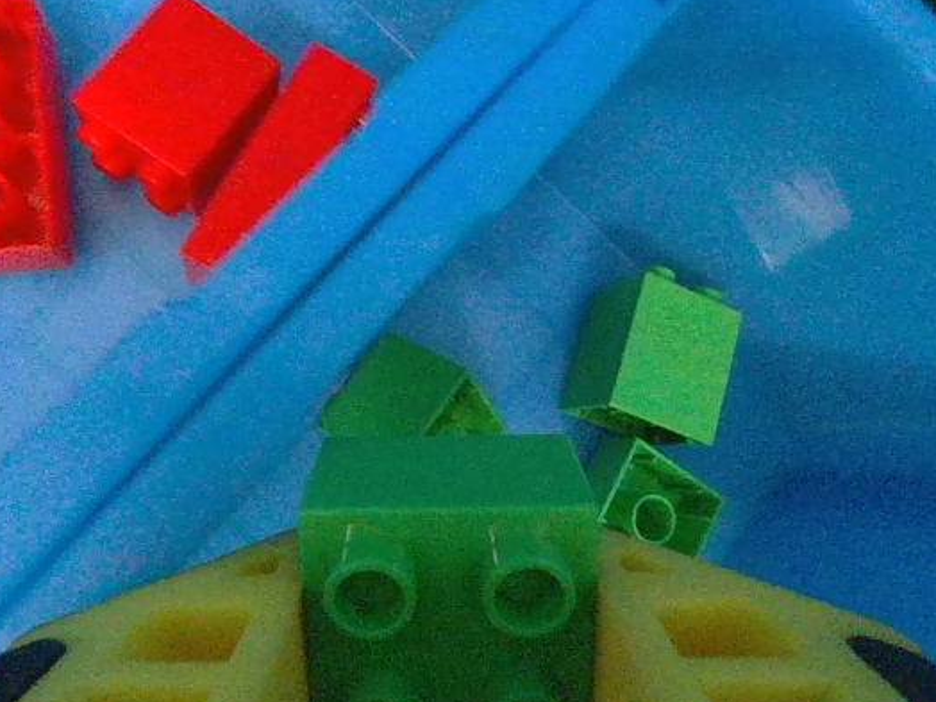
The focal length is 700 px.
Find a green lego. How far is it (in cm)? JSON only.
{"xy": [451, 556], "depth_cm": 7.5}
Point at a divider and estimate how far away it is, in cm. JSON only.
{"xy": [401, 270], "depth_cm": 9.0}
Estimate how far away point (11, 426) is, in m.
0.170
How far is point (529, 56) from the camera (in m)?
0.101
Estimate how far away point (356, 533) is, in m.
0.073
